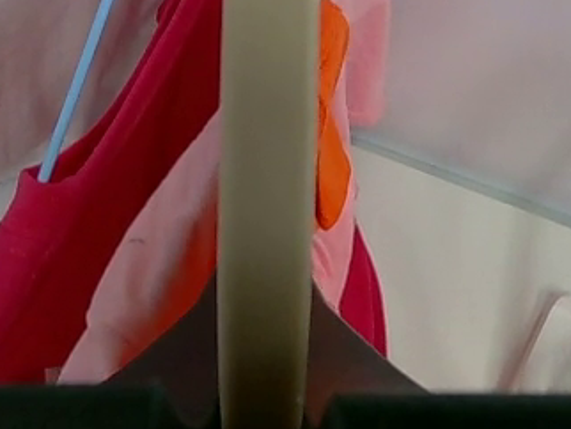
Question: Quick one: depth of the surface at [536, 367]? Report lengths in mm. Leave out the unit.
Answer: 611

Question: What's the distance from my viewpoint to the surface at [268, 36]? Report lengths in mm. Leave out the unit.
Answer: 62

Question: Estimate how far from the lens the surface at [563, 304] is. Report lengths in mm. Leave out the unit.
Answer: 641

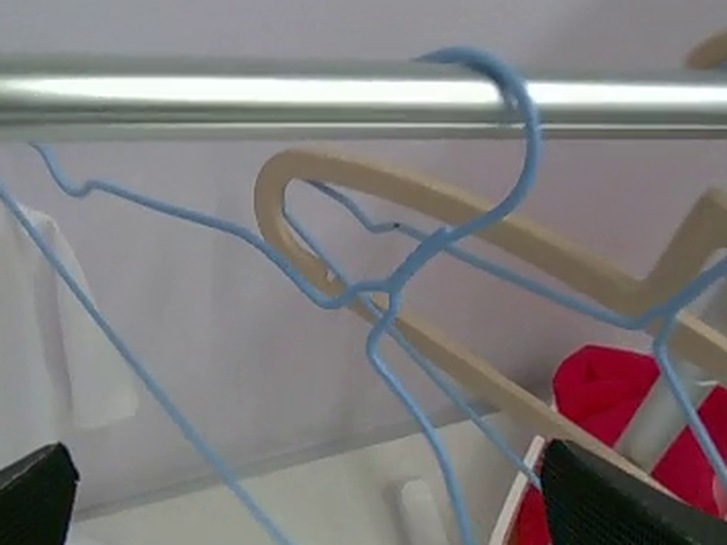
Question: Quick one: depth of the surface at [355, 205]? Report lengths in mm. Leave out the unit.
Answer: 578

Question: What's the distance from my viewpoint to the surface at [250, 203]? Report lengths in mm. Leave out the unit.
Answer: 538

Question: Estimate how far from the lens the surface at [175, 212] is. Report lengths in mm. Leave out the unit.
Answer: 511

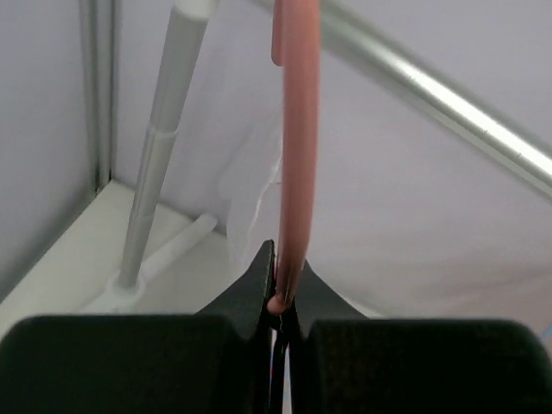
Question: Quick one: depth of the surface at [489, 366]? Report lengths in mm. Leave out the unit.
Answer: 31

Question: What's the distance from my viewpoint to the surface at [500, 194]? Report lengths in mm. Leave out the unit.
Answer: 454

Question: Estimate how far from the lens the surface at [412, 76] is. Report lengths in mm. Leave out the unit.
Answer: 167

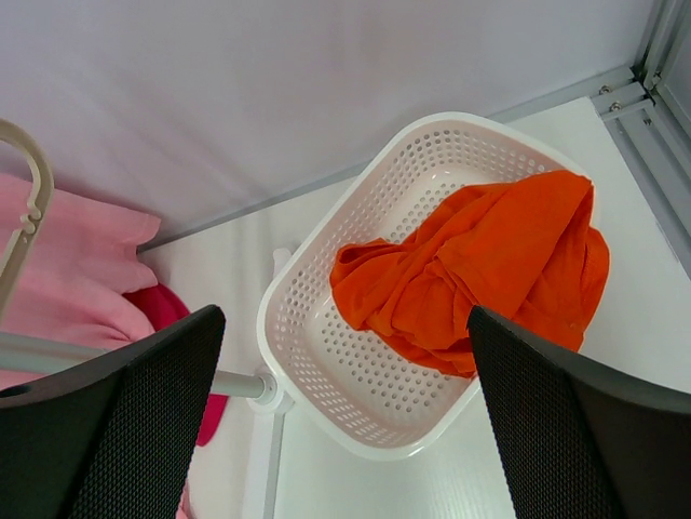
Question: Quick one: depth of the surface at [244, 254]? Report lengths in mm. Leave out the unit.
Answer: 617

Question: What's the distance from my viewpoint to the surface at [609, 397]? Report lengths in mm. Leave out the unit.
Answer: 71

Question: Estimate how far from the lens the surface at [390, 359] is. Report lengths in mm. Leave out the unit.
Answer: 483

